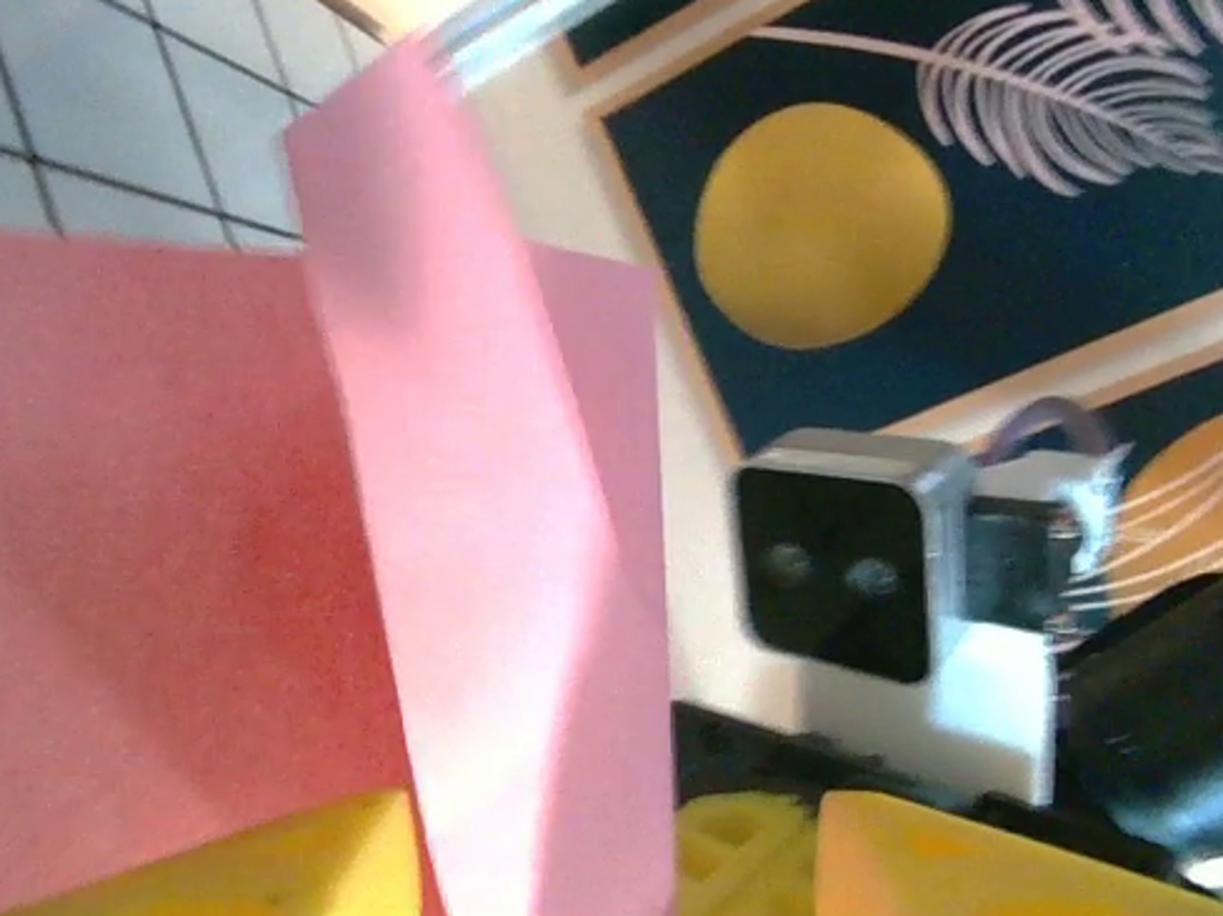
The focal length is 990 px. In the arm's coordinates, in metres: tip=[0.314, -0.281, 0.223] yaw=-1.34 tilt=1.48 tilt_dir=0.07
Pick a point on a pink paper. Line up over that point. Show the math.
Pink paper: at (521, 634)
Where the gripper would land: left of the image
Offset right in the image ~ -0.010 m, after correcting for the viewing angle (in raw pixels, the point is right of the landing spot)
Offset up in the image ~ 0.021 m
Image right, in the arm's axes = (cos(yaw), sin(yaw)) = (cos(-1.34), sin(-1.34)) = (0.229, -0.973)
Image up, in the arm's axes = (-sin(yaw), cos(yaw)) = (0.973, 0.229)
Move = offset right * image right + offset up * image up = -0.010 * (0.229, -0.973) + 0.021 * (0.973, 0.229) = (0.018, 0.015) m
Target = tip + move = (0.314, -0.281) + (0.018, 0.015) = (0.332, -0.266) m
Distance to move = sqrt(0.018**2 + 0.015**2) = 0.023 m
Lined up to begin with (within 0.02 m)? 0.023 >= 0.02, so no
